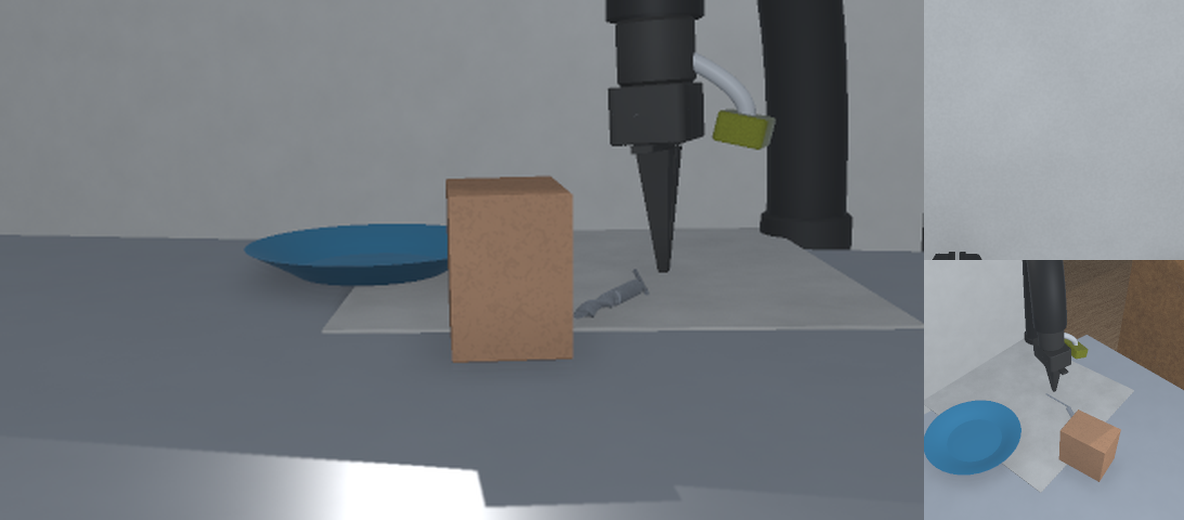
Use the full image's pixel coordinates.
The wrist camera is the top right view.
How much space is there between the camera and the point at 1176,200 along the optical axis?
123 millimetres

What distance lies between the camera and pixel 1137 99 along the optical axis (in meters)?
0.12

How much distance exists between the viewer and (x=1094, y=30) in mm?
109

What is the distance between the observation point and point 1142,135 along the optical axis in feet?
0.39

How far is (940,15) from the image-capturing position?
0.10 metres

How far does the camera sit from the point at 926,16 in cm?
10.0
